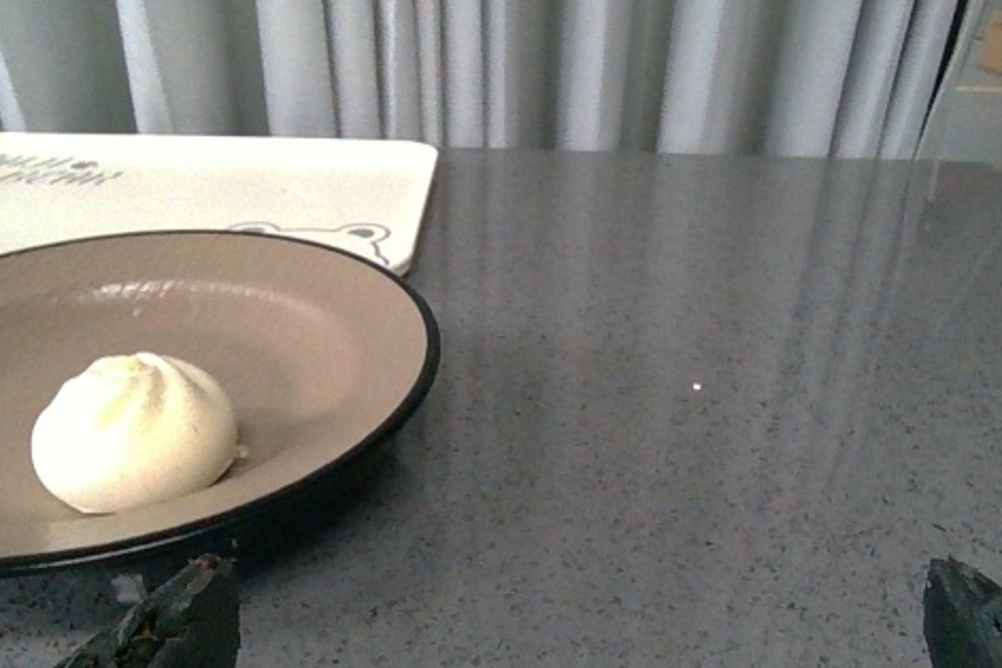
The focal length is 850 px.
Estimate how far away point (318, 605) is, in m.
0.252
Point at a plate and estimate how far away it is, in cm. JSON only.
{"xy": [313, 330], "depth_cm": 33.4}
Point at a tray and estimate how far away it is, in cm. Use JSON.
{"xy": [132, 192], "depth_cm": 59.1}
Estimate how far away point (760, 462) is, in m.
0.321
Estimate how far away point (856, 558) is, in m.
0.275
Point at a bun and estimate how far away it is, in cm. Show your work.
Location: (132, 430)
Edge pixels: (30, 451), (234, 410)
Size in pixels = √((234 − 30)² + (451 − 410)²) = 208 px
Actual size ≈ 5.9 cm
Depth = focal length × actual size ÷ size in pixels = 850 × 5.9 ÷ 208 = 24.1 cm
